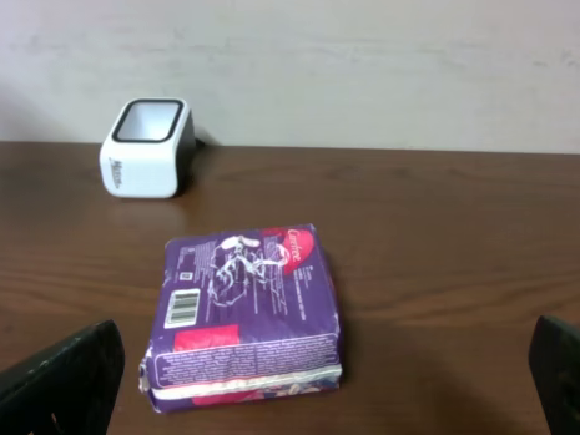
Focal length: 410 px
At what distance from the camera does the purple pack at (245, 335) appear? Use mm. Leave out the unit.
225
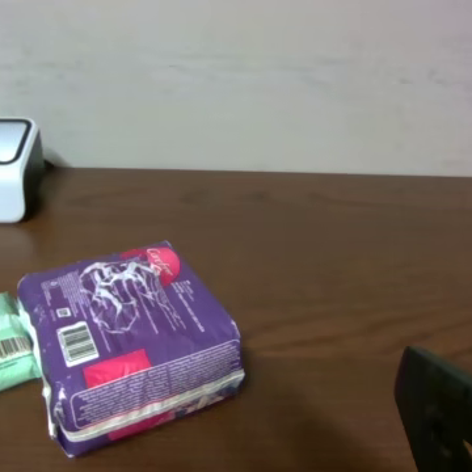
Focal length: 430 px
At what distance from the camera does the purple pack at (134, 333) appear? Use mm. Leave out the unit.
257
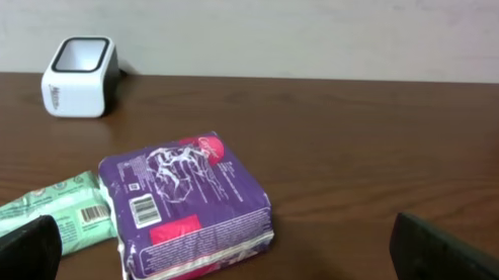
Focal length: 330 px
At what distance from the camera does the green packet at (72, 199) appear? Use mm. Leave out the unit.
285
